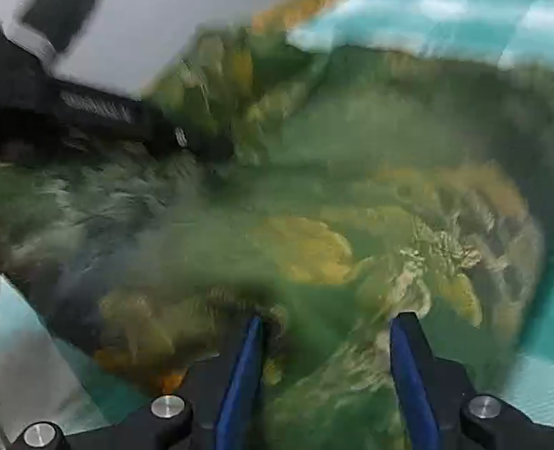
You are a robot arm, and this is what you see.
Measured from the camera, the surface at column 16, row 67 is 7.0 in away.
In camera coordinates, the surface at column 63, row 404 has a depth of 10.5 in.
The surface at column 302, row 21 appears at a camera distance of 26.1 in.
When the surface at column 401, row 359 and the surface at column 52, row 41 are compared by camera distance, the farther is the surface at column 52, row 41.
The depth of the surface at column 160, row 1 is 69.6 in.
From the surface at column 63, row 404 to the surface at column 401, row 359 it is 10.5 in.
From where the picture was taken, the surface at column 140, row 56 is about 71.5 in away.
